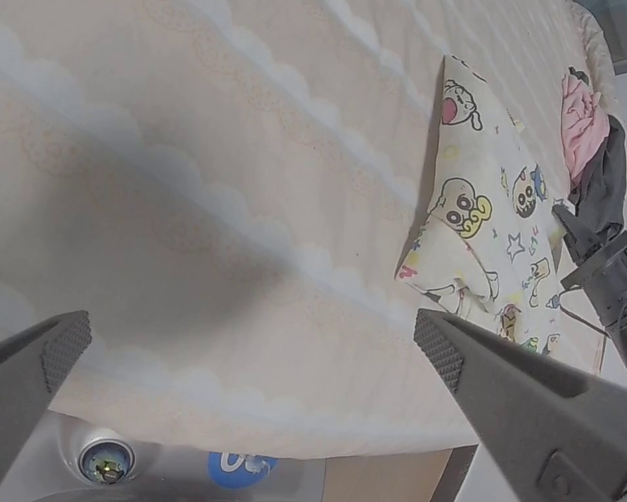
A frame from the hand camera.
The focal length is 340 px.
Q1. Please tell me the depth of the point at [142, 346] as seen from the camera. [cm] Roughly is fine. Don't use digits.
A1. Thirteen centimetres.

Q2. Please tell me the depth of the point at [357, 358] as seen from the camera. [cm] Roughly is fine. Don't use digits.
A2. Twenty-one centimetres.

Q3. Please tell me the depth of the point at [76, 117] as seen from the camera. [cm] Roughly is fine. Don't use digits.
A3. Ten centimetres.

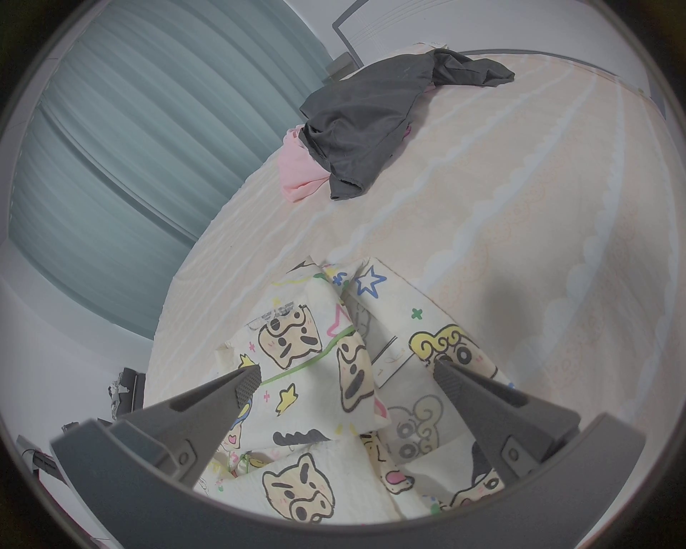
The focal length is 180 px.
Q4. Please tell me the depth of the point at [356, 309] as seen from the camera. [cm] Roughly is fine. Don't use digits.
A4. Fourteen centimetres.

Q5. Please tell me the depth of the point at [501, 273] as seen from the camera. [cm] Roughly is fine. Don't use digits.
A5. Nine centimetres.

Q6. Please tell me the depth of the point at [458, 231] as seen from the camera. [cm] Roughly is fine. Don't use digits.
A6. Twelve centimetres.

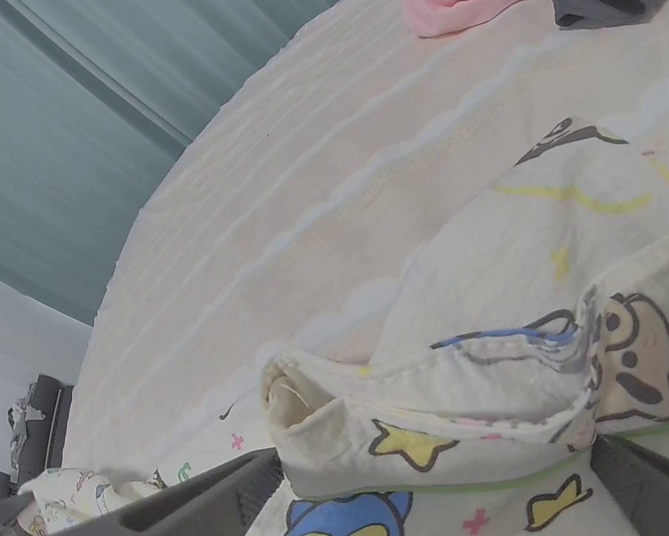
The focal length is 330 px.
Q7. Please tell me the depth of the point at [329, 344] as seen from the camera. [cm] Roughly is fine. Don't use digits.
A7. Thirteen centimetres.

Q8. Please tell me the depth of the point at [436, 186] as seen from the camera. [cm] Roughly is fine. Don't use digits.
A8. Thirteen centimetres.

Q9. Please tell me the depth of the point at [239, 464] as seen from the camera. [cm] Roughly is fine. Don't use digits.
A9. Eight centimetres.

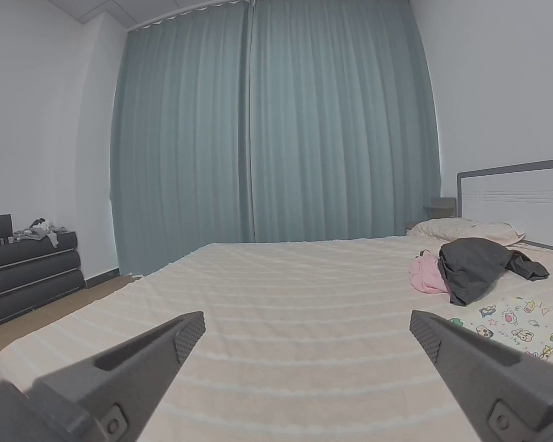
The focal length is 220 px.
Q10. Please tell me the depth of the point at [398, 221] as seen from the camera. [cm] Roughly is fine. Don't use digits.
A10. One hundred seventy-seven centimetres.

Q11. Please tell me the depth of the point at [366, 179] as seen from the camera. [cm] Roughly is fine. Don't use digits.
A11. One hundred seventy-two centimetres.

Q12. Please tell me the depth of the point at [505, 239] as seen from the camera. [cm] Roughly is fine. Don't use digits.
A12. Seventy-nine centimetres.

